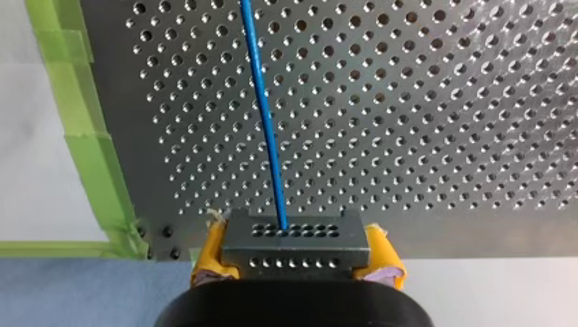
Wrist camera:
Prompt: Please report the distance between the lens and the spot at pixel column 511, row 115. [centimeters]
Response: 32.2 centimeters

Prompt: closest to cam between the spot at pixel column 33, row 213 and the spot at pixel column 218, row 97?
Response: the spot at pixel column 218, row 97

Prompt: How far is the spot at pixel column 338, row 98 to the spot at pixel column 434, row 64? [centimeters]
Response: 7.4 centimeters

